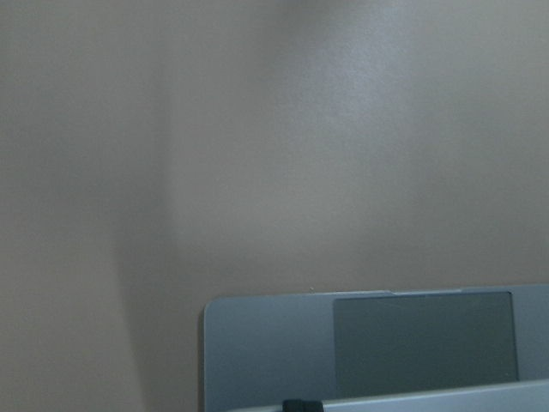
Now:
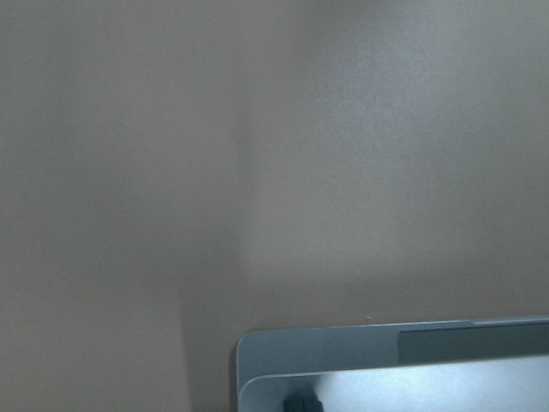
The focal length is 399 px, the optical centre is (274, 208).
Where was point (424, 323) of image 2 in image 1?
[355, 292]
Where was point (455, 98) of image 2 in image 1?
[389, 111]
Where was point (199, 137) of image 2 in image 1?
[176, 136]
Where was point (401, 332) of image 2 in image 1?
[336, 299]
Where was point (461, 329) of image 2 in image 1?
[384, 297]
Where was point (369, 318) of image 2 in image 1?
[312, 288]
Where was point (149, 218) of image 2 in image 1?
[132, 203]
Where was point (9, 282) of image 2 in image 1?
[10, 255]
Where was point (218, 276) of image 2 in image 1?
[190, 253]
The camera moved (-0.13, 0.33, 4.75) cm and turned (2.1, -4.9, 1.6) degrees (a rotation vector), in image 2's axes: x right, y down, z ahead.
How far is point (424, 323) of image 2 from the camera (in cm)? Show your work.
Same point in image 1: (355, 292)
Lens distortion: small
With the camera's turn undone = (355, 292) rotated by (-2.1, 4.9, -1.6) degrees = (395, 307)
Disparity in x = 395 - 424 = -29 px
Pixels from centre = 395 - 274 = 121 px
Depth = (focal length * move right - pixels from centre * move ahead) / disparity = (399 * (-0.13) - 121 * 4.75) / (-29) = (-51.87 - 574.75) / (-29) = -626.62 / (-29) = 21.6 cm
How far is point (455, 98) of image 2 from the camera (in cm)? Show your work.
Same point in image 1: (389, 111)
Lens distortion: small
With the camera's turn undone = (389, 111) rotated by (-2.1, 4.9, -1.6) degrees = (423, 120)
Disparity in x = 423 - 455 = -32 px
Pixels from centre = 423 - 274 = 149 px
Depth = (focal length * move right - pixels from centre * move ahead) / disparity = (399 * (-0.13) - 149 * 4.75) / (-32) = (-51.87 - 707.75) / (-32) = -759.62 / (-32) = 23.7 cm
